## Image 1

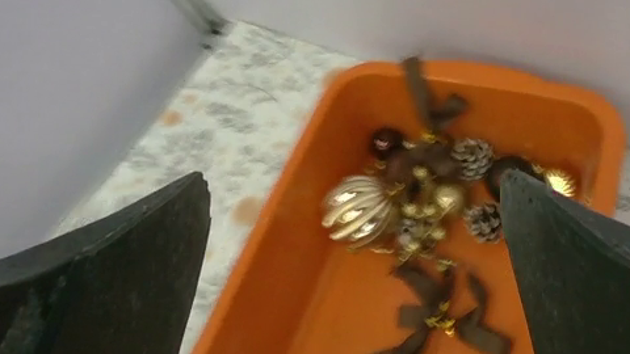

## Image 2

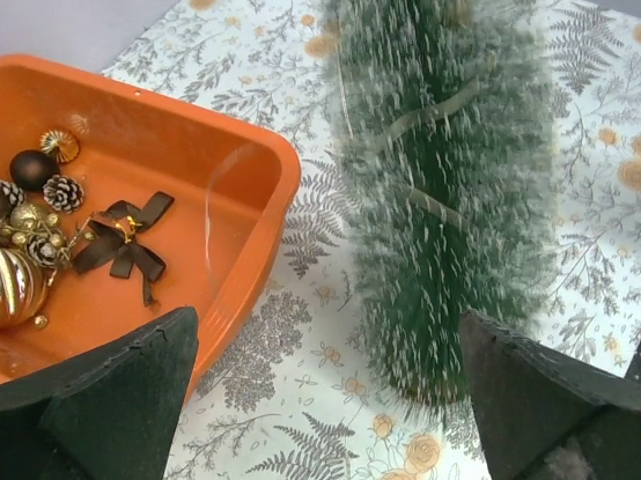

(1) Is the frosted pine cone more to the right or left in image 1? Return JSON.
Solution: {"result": "right"}
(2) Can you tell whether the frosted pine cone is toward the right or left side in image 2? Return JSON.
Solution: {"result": "left"}
